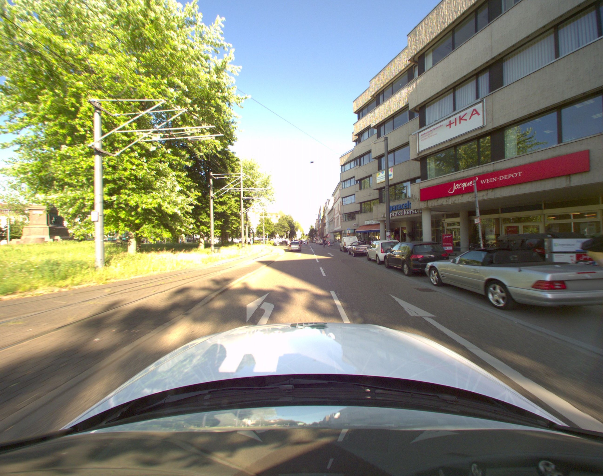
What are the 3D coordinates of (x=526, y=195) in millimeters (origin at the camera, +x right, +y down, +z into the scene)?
(12132, -2247, 12424)

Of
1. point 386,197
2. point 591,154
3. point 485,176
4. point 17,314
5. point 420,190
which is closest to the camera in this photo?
point 17,314

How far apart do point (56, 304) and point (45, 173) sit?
38.2ft

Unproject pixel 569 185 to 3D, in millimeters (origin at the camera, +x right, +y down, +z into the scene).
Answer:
(11944, -2275, 10216)

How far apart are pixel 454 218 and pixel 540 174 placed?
32.5 feet

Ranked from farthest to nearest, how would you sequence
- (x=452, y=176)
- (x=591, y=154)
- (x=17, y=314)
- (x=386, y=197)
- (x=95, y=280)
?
(x=386, y=197) → (x=452, y=176) → (x=591, y=154) → (x=95, y=280) → (x=17, y=314)

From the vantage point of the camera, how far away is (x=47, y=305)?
5355 mm

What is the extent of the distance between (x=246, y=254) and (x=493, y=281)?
2139 cm

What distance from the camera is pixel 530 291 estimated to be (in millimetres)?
4413

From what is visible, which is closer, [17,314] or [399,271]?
[17,314]

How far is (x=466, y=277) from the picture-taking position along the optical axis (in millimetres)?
6010

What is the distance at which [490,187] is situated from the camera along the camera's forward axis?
12.8 metres

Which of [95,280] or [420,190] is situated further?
[420,190]

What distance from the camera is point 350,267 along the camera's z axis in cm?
1227

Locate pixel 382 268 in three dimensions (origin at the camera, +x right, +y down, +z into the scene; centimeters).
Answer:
(409, 169, 1203)

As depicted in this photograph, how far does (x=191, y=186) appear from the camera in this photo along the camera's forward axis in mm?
18878

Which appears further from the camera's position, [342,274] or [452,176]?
[452,176]

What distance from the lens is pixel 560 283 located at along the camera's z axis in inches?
168

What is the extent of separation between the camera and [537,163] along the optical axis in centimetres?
1100

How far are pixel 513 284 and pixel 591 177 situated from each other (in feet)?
32.3

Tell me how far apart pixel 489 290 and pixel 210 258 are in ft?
51.4

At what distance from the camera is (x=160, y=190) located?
42.4 ft

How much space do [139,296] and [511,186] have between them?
56.0ft
